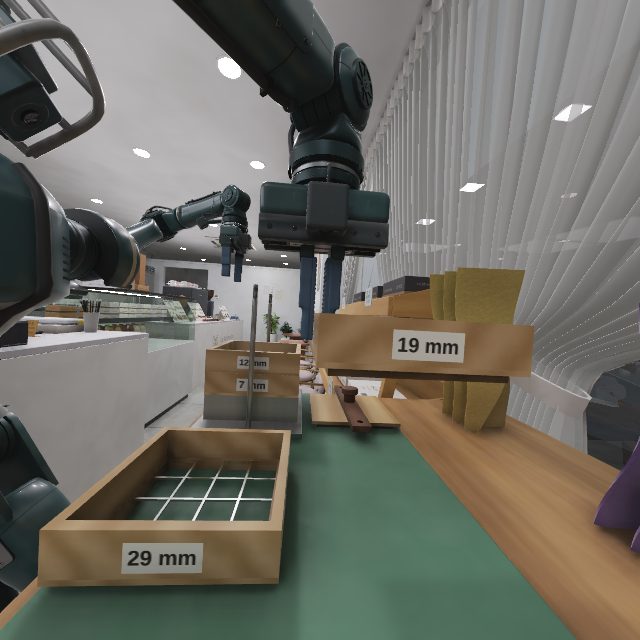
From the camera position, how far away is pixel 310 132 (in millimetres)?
228

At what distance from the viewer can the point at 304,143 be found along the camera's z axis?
21.3cm

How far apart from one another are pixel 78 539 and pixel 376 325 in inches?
9.17

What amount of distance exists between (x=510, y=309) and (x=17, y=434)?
37.22 inches

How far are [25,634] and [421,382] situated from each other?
0.995 m

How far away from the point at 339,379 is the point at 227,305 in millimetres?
6483

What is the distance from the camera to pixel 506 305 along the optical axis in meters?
0.449

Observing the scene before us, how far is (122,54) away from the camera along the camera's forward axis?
1618mm

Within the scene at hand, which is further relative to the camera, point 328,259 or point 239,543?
point 328,259

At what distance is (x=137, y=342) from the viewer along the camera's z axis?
5.617 feet

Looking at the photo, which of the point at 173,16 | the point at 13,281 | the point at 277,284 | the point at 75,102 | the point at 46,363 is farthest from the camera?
the point at 277,284

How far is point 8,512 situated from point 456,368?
72.9 centimetres

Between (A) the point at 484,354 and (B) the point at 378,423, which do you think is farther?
(B) the point at 378,423

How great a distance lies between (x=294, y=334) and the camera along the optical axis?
5.588 meters

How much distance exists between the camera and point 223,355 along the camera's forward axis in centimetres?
41.8

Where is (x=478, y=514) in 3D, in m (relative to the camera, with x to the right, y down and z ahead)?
(0.165, 0.203, 0.273)

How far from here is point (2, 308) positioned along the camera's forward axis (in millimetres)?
339

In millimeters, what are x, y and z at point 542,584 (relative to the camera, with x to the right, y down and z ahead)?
(172, 204, 202)

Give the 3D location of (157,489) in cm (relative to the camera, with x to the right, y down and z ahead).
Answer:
(-16.6, 17.3, 26.7)

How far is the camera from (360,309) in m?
0.998

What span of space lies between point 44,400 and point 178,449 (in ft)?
4.227

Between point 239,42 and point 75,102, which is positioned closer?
point 239,42

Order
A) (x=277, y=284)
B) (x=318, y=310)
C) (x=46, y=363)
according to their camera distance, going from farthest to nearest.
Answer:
(x=277, y=284) → (x=318, y=310) → (x=46, y=363)
